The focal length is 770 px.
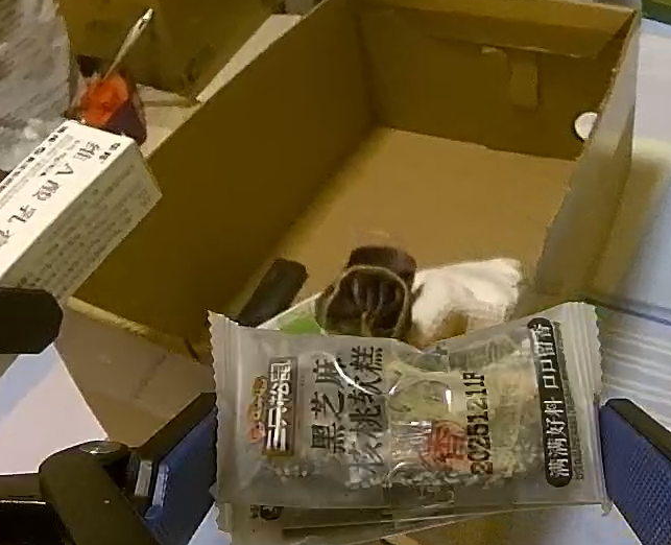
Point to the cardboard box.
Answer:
(606,148)

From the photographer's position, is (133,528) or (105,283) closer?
(133,528)

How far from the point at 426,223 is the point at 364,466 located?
0.407 metres

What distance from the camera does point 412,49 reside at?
0.549 metres

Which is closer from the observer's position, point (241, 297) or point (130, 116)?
point (241, 297)

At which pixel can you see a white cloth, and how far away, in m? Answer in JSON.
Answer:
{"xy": [468, 286], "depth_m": 0.402}

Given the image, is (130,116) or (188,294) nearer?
(188,294)

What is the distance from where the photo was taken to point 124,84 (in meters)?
1.210

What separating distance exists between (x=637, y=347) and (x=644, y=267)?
0.066 m

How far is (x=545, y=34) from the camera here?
19.10 inches

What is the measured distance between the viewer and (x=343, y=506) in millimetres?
129

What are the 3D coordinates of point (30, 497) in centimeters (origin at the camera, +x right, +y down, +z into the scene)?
(-3.7, 2.7, 8.7)

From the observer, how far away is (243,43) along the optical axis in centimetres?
151.1

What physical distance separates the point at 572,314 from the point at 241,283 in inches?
14.86

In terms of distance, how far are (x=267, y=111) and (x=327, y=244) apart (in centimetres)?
9.8

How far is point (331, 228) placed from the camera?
536 mm

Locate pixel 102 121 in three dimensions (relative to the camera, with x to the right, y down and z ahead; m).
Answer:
(-0.355, -0.223, 1.133)

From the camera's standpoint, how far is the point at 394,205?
0.544 metres

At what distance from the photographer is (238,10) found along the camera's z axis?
4.847ft
